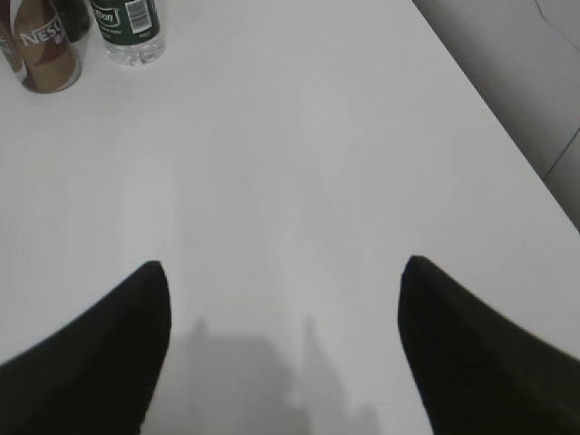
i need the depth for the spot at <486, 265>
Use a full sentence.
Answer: From where the picture was taken, the spot at <486, 265> is about 33.6 centimeters away.
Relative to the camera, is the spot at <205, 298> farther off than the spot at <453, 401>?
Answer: Yes.
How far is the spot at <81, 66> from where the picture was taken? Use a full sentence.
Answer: From where the picture was taken, the spot at <81, 66> is about 45.3 centimeters away.
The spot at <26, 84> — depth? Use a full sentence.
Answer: From the look of it, the spot at <26, 84> is 42.3 centimeters from the camera.
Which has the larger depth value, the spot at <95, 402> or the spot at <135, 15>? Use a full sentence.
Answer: From the camera's viewpoint, the farther of the spot at <95, 402> and the spot at <135, 15> is the spot at <135, 15>.
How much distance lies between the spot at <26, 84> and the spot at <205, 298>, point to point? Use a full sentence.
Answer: The distance from the spot at <26, 84> to the spot at <205, 298> is 28.2 centimeters.
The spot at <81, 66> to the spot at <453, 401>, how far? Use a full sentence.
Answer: distance from the spot at <81, 66> to the spot at <453, 401> is roughly 47.3 centimeters
